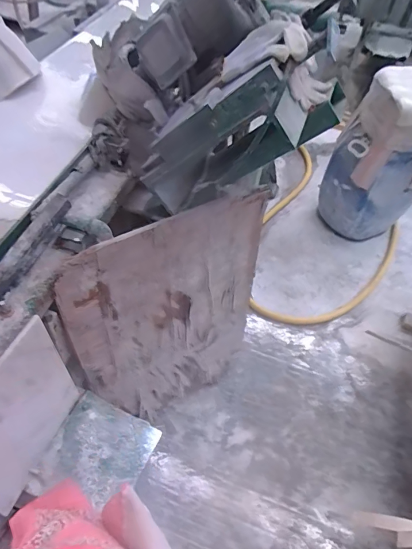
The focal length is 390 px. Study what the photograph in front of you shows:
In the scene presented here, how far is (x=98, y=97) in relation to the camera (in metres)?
1.021

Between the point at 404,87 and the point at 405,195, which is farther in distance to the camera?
the point at 405,195

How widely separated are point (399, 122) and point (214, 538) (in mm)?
1608

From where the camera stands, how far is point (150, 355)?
1116 millimetres

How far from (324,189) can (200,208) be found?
1282 millimetres

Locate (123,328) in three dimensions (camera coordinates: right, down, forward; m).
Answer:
(-0.212, 0.144, 0.977)

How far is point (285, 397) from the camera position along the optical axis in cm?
143.7

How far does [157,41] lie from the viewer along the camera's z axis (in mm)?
851

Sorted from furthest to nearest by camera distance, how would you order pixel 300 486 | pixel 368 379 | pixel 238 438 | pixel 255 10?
pixel 368 379 → pixel 238 438 → pixel 300 486 → pixel 255 10

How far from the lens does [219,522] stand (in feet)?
3.704

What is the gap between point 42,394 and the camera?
806mm

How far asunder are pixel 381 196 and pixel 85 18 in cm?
144.0

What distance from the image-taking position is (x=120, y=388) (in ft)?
3.689

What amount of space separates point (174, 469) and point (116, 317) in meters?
0.644

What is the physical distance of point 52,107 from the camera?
1.091 metres

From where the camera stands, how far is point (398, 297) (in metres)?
1.757

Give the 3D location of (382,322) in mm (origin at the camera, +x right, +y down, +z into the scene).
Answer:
(747, 219, 1687)

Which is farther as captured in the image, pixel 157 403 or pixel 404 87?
pixel 404 87

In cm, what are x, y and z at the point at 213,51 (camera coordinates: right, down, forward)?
(1.2, -46.9, 91.8)

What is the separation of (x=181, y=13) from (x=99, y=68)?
27.6 cm

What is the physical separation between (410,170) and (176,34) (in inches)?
51.68

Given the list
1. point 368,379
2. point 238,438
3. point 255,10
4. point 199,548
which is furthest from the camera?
point 368,379
